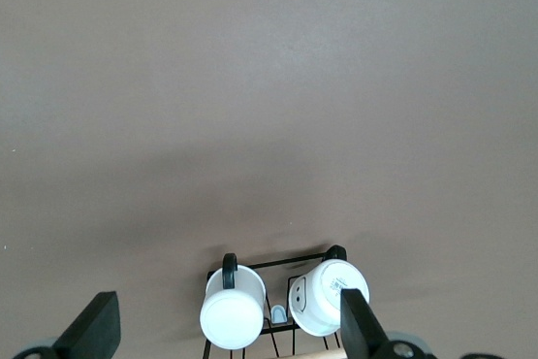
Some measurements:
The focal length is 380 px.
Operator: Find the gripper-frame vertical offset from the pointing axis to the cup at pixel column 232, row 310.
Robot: Down: 0.177 m.
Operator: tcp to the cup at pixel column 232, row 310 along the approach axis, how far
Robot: Approximately 0.311 m.
